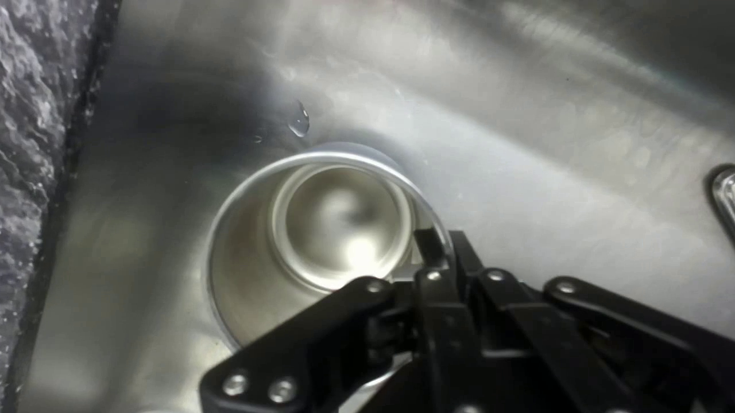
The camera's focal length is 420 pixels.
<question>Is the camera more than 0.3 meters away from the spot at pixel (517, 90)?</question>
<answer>nope</answer>
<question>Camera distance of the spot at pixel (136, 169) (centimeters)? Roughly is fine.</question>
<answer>The depth is 27 centimeters.</answer>
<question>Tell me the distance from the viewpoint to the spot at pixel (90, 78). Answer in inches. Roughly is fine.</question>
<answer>The camera is 5 inches from the spot at pixel (90, 78).</answer>
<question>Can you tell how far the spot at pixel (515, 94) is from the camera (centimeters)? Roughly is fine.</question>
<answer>Around 24 centimeters.</answer>
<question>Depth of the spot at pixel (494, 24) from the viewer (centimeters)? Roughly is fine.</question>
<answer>It's 23 centimeters away.</answer>
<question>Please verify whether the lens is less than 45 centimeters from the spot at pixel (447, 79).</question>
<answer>yep</answer>
